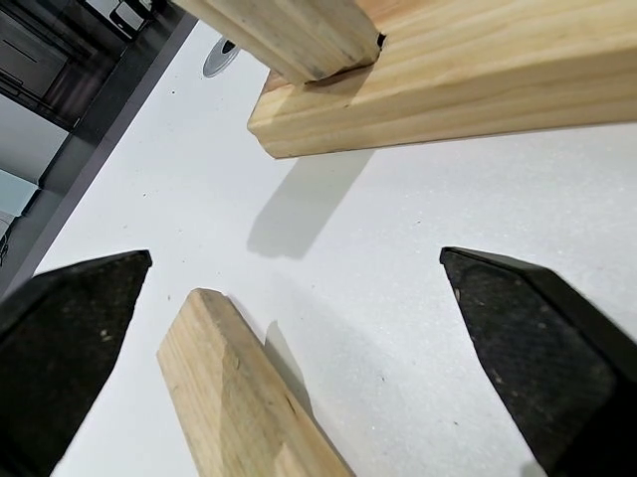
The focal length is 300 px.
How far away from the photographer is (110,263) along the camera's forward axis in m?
0.080

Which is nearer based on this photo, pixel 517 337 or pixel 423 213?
pixel 517 337

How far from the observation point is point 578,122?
9.9cm

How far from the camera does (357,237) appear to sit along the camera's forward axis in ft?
0.452

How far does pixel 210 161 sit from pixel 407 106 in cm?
18.7

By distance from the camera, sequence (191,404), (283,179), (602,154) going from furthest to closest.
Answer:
(283,179) > (191,404) > (602,154)

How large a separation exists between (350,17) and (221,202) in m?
0.141

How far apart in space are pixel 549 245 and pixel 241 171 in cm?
18.8

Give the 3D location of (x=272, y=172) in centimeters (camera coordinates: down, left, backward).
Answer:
(-5.1, 2.9, -19.6)

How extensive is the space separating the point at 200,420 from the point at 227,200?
0.141 m

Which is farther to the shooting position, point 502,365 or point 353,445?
point 353,445

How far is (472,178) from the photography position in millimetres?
116

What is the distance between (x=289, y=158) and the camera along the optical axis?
191 mm

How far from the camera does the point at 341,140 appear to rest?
6.16 inches

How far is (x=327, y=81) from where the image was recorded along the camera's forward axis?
5.85 inches

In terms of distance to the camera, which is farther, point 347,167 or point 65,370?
point 347,167

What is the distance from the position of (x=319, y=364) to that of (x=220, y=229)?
122 millimetres

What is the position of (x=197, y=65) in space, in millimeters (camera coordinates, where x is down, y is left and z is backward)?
(-246, 157, -401)

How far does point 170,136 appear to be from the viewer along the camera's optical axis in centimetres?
34.7

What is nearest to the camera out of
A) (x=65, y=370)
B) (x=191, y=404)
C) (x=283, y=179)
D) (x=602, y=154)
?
(x=65, y=370)

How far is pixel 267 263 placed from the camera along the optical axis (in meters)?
0.165

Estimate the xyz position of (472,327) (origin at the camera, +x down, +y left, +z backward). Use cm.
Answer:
(2.0, -4.1, -7.9)

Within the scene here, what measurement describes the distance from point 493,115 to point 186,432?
175 mm
